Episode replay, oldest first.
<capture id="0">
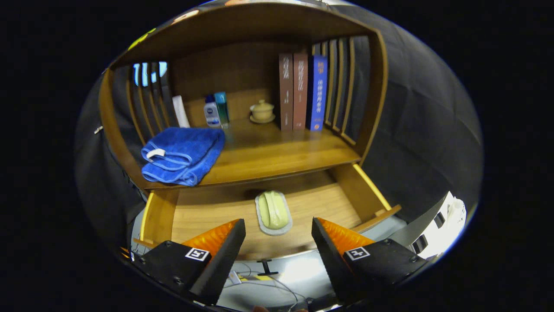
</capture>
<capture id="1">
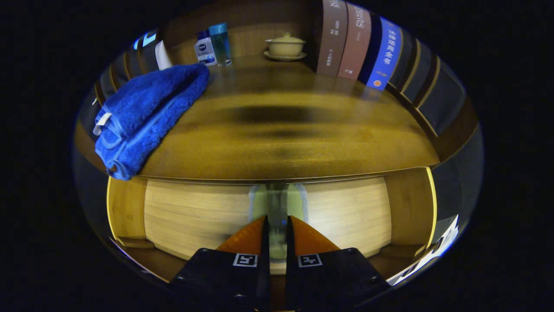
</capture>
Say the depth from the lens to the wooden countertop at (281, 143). approximately 112 mm
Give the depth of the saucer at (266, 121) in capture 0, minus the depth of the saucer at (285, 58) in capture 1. 244 mm
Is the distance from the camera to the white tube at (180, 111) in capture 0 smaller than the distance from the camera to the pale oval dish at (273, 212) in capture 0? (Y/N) N
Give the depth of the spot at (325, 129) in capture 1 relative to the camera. approximately 120 mm
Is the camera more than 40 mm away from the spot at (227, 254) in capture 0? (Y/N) Y
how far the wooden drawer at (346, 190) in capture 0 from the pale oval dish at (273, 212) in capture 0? approximately 199 mm
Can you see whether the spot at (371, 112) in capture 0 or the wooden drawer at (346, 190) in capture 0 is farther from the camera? the wooden drawer at (346, 190) in capture 0
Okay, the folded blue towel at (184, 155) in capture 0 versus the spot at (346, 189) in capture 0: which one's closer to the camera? the folded blue towel at (184, 155) in capture 0
